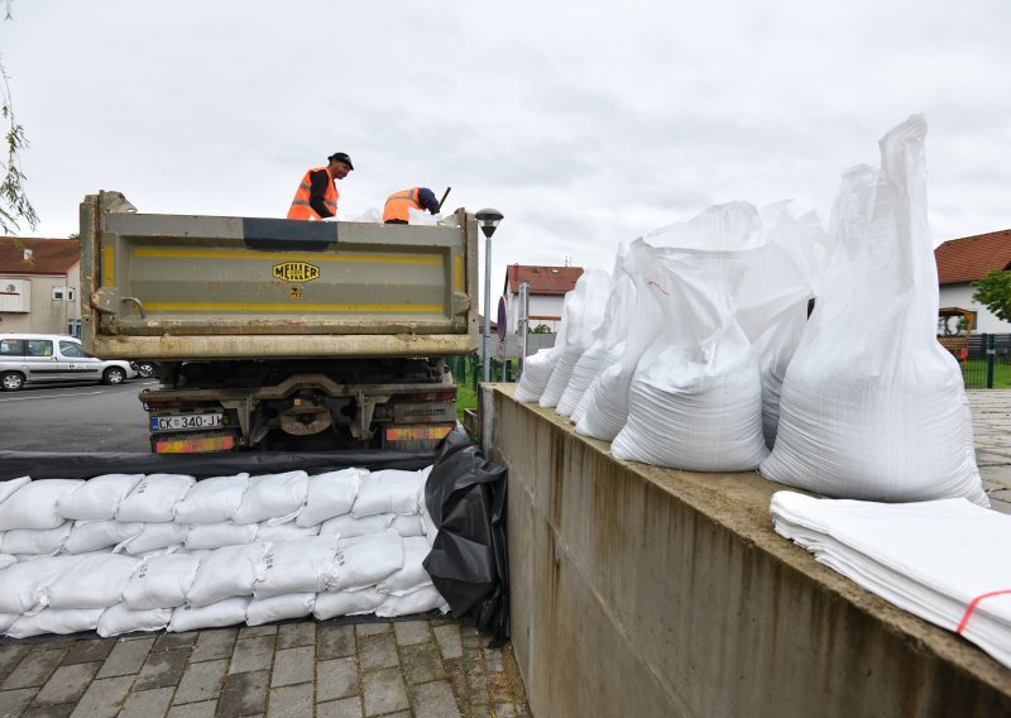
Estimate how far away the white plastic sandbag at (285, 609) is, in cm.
303.7
